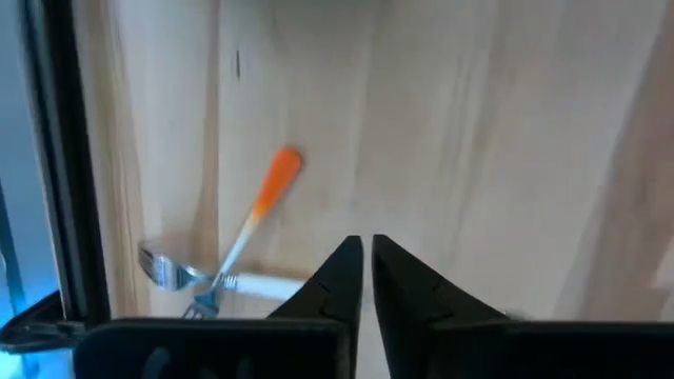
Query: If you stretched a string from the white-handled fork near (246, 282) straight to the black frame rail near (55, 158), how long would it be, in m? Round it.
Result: 0.15 m
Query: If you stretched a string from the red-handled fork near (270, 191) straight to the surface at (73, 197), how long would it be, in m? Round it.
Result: 0.14 m
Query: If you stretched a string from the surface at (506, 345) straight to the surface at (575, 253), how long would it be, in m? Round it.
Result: 0.20 m
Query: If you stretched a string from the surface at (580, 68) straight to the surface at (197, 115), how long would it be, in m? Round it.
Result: 0.21 m
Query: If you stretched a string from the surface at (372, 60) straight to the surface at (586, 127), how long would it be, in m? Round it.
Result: 0.12 m
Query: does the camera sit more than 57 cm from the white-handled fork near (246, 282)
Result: no
